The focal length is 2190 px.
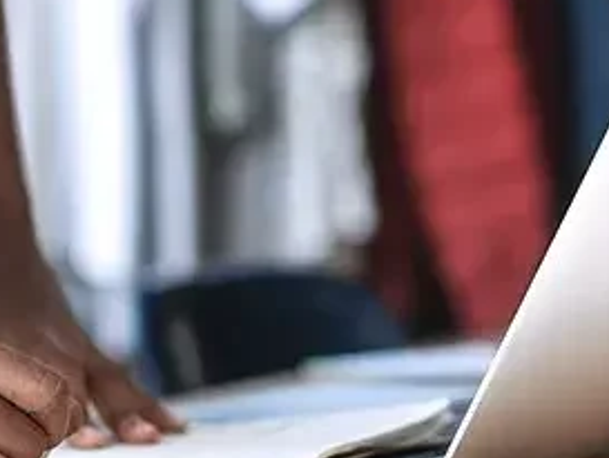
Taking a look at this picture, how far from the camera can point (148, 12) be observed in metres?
2.49

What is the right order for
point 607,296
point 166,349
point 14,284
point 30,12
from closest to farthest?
point 607,296 → point 14,284 → point 166,349 → point 30,12

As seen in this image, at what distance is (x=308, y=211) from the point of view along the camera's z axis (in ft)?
8.36

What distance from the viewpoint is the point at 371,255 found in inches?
103

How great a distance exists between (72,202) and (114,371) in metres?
1.47

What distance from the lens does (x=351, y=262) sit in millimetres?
2628

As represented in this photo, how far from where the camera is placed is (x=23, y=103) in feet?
8.03

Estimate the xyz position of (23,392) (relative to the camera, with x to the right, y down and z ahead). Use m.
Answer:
(-0.09, 0.05, 0.70)

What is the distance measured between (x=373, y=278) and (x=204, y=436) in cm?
168

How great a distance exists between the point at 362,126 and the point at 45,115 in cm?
39

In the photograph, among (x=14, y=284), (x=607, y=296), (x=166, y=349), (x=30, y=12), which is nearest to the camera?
(x=607, y=296)

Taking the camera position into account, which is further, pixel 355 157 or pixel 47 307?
pixel 355 157

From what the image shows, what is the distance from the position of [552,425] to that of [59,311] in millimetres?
298

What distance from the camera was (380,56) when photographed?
2.62m

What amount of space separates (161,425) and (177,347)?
21.3 inches

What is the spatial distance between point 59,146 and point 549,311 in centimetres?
176

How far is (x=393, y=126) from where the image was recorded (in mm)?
2621

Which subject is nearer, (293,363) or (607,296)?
(607,296)

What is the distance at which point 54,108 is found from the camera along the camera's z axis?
8.16 ft

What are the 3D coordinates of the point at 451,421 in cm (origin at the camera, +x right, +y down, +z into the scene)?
(6, 8, 95)

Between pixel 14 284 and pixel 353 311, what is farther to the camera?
pixel 353 311

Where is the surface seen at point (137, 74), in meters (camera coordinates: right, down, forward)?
(-0.19, -0.17, 2.48)

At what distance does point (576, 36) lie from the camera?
2.63 meters
